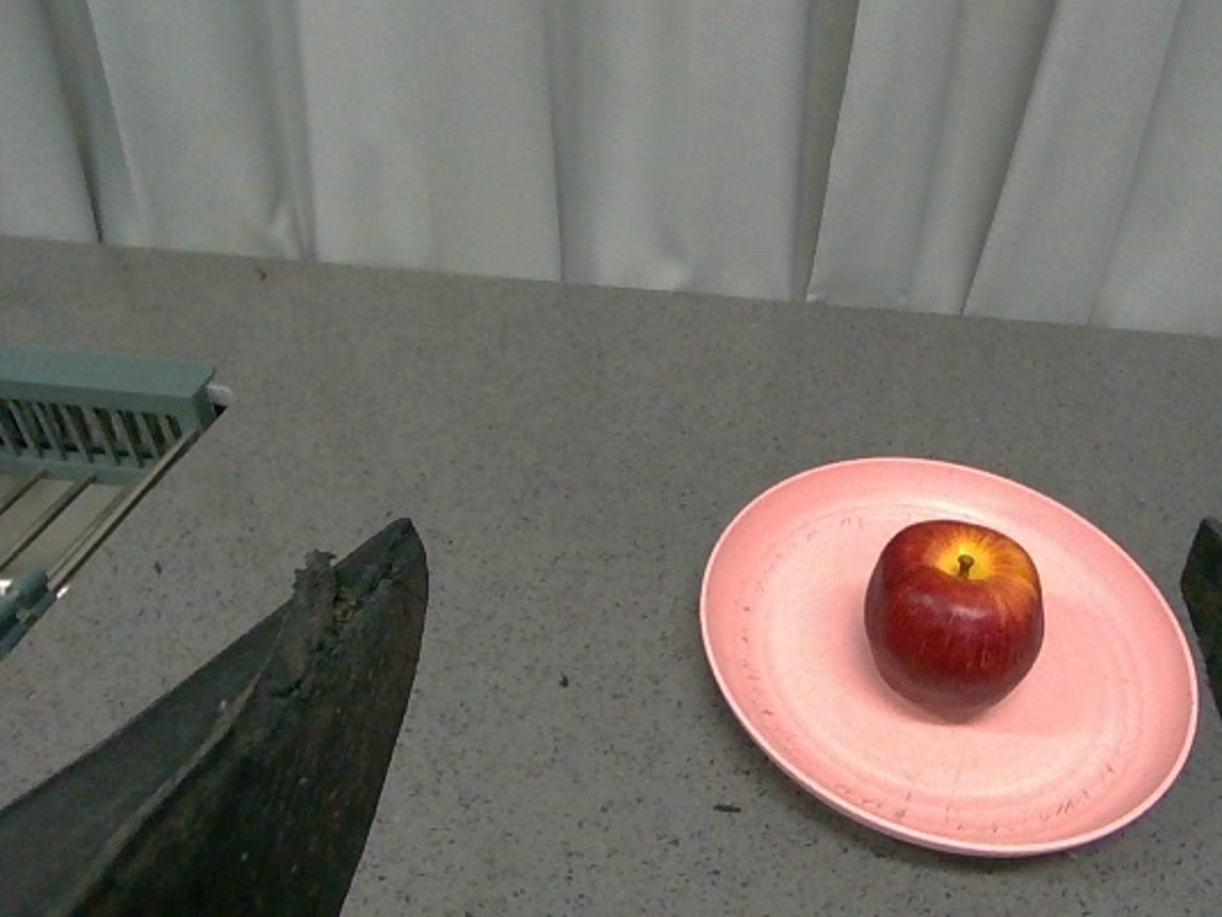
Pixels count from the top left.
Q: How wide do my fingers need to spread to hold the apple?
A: About 7.4 cm.
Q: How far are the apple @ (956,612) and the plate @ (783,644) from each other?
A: About 9.7 cm.
